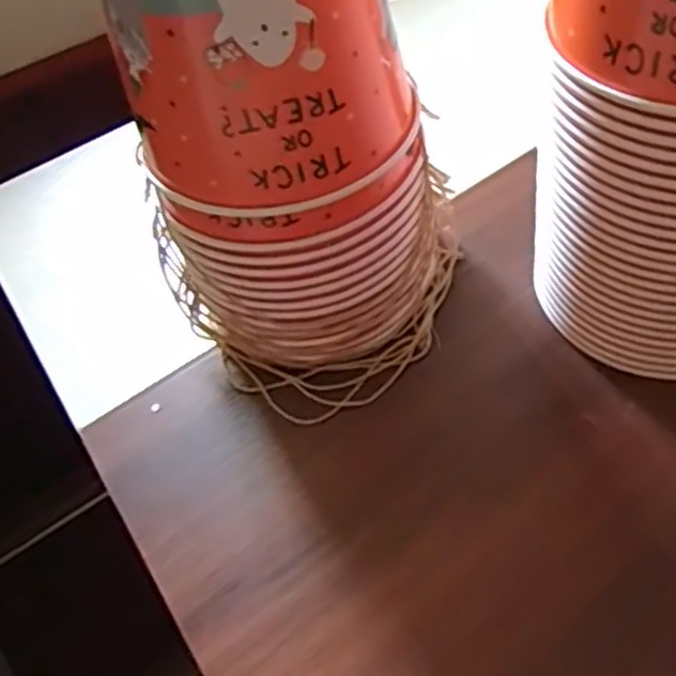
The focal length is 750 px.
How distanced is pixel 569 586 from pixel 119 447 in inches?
10.73

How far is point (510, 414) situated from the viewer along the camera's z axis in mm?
442

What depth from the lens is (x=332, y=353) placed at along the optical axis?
48.3cm

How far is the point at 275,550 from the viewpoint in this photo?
42.4cm

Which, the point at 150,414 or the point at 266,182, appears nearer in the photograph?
the point at 266,182

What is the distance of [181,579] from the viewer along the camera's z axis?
42.4 cm

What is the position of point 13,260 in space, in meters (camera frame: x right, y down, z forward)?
(-0.312, -0.078, 0.762)

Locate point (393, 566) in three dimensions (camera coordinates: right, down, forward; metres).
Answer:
(0.030, 0.116, 0.407)

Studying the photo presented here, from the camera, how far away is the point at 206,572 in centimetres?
42.3

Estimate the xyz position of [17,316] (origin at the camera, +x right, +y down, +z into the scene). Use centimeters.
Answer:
(-33.2, -2.7, 83.0)

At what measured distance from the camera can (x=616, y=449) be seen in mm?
415

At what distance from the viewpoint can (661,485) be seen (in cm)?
40.1

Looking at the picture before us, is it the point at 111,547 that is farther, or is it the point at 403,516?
the point at 111,547

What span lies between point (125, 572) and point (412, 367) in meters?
1.15

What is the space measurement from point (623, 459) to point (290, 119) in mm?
254

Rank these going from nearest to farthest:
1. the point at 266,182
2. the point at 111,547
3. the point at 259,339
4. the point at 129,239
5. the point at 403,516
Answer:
the point at 266,182
the point at 403,516
the point at 259,339
the point at 129,239
the point at 111,547

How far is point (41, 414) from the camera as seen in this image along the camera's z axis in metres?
1.25

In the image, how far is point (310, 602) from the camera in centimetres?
40.6

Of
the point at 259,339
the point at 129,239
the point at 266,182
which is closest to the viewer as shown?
the point at 266,182

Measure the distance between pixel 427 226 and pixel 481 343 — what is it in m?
0.08

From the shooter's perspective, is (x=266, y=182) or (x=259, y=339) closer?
(x=266, y=182)

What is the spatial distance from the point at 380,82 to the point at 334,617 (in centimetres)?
27.1

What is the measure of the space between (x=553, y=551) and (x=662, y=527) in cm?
5.7
